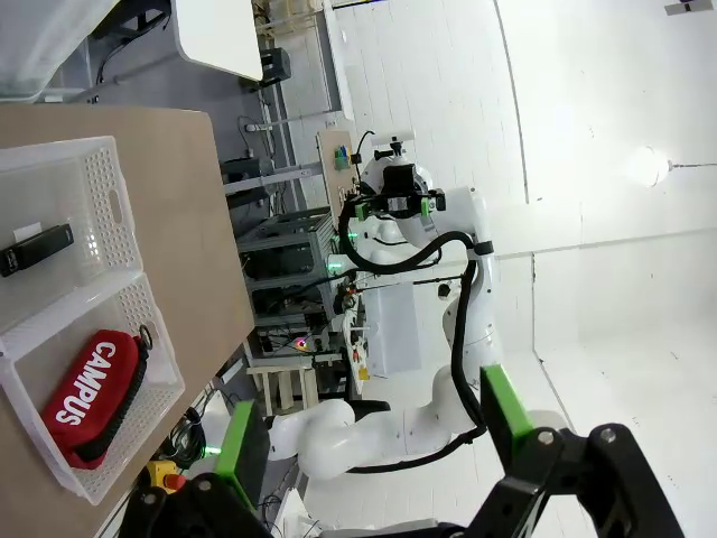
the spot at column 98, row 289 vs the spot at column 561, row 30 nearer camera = The spot at column 98, row 289
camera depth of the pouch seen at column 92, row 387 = 1.5ft
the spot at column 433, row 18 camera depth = 12.0ft
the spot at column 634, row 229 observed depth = 13.2ft
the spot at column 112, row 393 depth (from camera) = 1.5ft
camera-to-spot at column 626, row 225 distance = 13.2ft
